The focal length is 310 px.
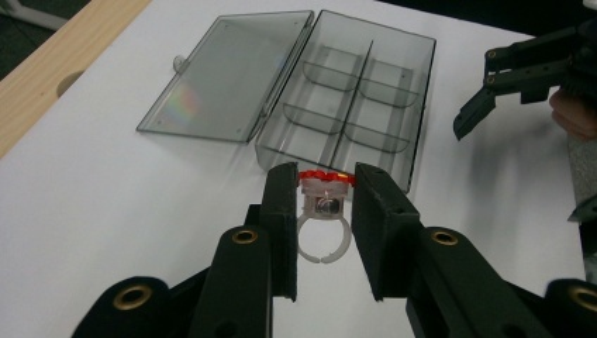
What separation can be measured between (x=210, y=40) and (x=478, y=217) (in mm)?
334

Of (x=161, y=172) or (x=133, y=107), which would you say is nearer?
(x=161, y=172)

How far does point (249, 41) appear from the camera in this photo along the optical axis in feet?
1.148

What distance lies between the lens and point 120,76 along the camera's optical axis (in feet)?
1.063

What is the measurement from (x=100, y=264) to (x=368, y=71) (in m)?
0.312

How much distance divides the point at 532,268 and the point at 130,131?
0.375 m

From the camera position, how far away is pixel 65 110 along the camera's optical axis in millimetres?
300

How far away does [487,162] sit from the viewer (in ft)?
0.963

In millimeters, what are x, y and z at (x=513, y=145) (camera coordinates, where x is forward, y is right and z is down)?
(304, 215, -24)

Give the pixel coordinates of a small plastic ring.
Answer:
(323, 224)

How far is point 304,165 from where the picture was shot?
23.9 centimetres

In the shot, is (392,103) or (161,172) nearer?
(161,172)

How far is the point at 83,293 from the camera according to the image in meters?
0.224

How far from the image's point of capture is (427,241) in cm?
7.0

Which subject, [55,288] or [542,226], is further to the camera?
[542,226]

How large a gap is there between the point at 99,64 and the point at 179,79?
94mm

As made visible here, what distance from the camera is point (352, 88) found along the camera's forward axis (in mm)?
315

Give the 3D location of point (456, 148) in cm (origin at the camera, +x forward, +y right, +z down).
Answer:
(30.0, 15.6, -2.0)
